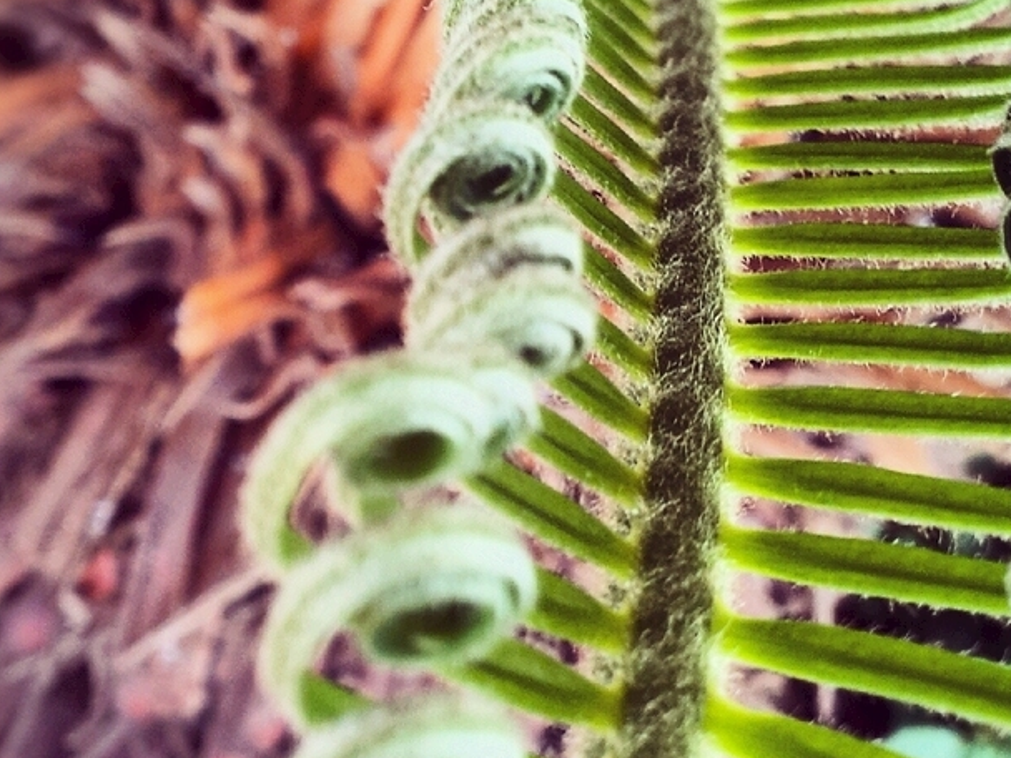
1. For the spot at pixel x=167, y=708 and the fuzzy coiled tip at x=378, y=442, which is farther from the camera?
the spot at pixel x=167, y=708
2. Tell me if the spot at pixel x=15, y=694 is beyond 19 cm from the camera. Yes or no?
yes
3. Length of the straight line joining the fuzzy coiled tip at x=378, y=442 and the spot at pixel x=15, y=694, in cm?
14.5 cm
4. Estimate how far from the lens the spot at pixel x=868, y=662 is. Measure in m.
0.217 m
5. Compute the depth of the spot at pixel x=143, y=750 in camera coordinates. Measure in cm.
29.2 cm
